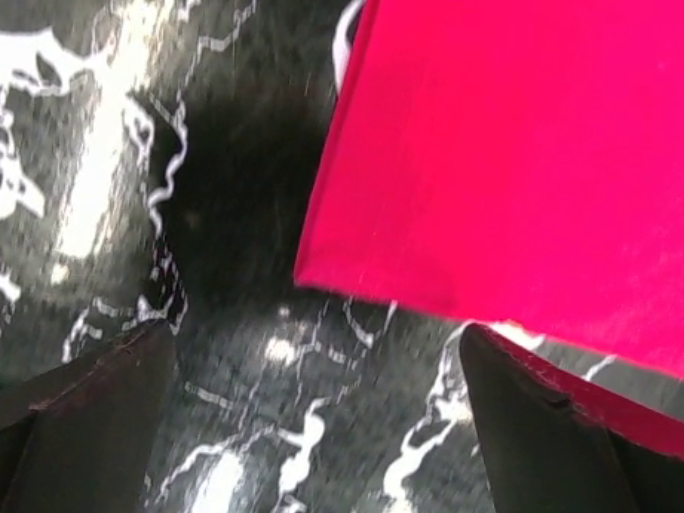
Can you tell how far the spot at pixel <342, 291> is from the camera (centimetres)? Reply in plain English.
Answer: From where the picture was taken, the spot at pixel <342, 291> is about 15.7 cm away.
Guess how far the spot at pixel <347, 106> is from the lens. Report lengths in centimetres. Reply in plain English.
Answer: The distance from the camera to the spot at pixel <347, 106> is 13.8 cm.
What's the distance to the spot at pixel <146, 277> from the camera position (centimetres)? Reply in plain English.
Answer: The range from the camera to the spot at pixel <146, 277> is 15.0 cm.
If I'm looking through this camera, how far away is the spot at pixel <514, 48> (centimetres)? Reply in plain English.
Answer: From where the picture was taken, the spot at pixel <514, 48> is about 13.5 cm away.
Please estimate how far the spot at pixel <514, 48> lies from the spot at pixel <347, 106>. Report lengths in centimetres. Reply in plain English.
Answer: The distance of the spot at pixel <514, 48> from the spot at pixel <347, 106> is about 4.0 cm.
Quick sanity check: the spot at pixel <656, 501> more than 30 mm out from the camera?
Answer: Yes.
